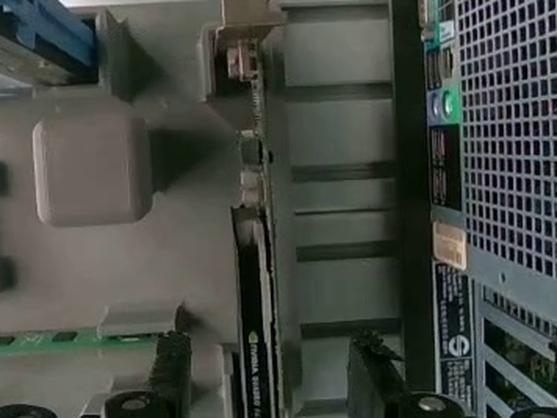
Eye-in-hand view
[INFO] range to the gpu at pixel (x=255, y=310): 231 mm
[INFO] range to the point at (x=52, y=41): 196 mm
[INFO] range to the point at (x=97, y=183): 158 mm
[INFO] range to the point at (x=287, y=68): 305 mm
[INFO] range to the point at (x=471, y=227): 255 mm
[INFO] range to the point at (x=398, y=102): 293 mm
